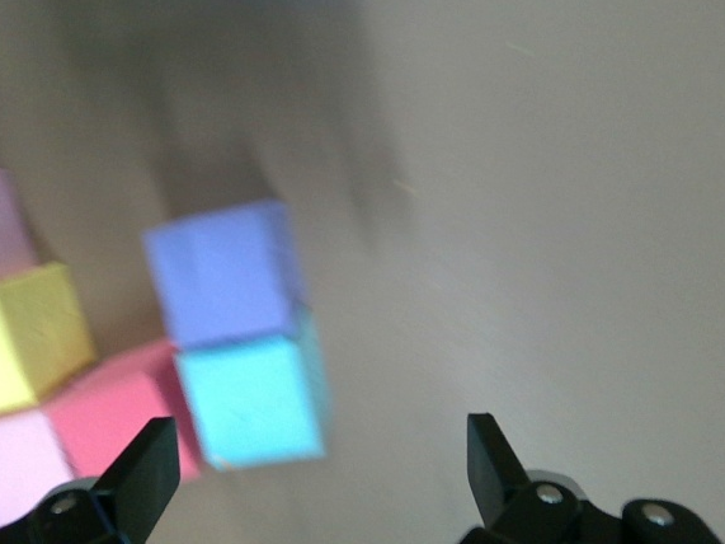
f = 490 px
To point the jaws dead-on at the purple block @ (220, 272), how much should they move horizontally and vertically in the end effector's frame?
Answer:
The gripper should go 4.9 centimeters to the left and 3.9 centimeters up.
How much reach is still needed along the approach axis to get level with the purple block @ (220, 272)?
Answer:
Approximately 5.9 centimeters.
